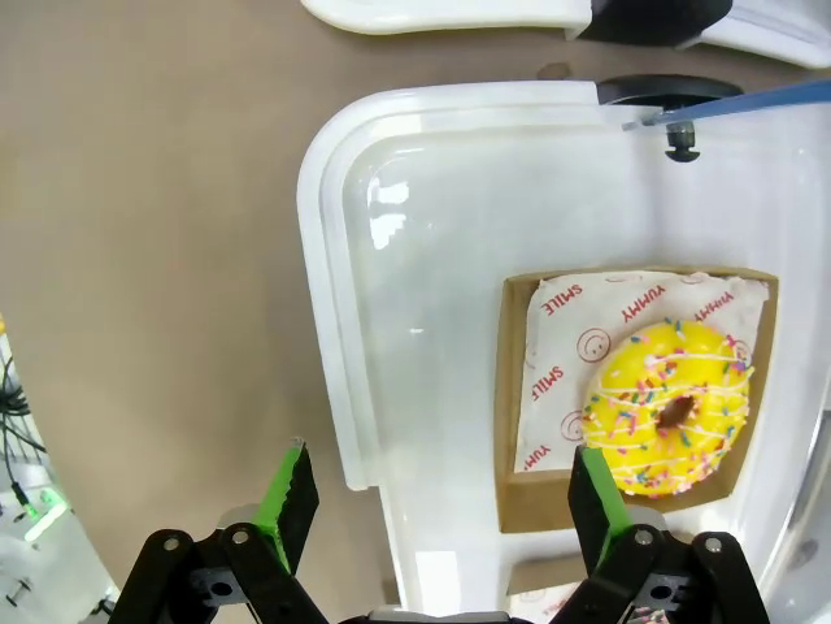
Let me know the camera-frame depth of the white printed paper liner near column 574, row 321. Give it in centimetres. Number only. 21.9
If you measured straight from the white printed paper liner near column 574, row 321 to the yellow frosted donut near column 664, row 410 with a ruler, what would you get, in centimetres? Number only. 6.4
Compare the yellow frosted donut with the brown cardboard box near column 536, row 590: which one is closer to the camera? yellow frosted donut
